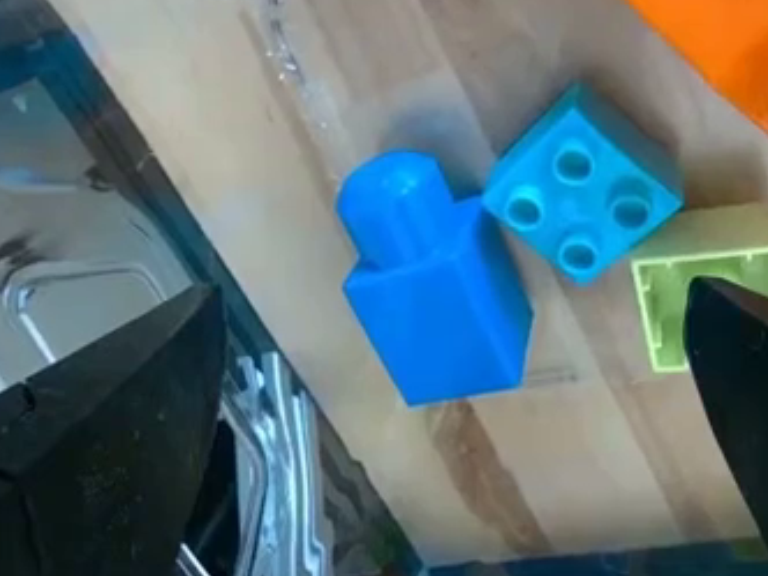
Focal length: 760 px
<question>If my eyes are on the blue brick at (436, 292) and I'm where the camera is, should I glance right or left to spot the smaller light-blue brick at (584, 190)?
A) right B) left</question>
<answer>A</answer>
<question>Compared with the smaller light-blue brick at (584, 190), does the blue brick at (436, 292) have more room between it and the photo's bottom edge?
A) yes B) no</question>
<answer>B</answer>
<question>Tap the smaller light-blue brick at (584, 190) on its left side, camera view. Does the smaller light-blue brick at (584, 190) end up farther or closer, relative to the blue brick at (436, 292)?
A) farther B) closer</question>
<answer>A</answer>
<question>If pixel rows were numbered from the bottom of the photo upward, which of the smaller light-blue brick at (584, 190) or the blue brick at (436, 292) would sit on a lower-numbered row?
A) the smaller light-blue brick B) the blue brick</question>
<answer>B</answer>
